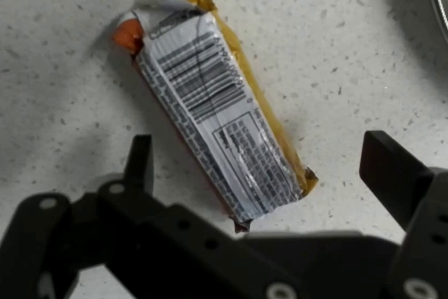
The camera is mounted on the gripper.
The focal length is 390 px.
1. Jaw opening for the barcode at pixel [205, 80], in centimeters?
2.5 centimeters
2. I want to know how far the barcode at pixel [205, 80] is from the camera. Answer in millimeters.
About 159 millimeters from the camera.
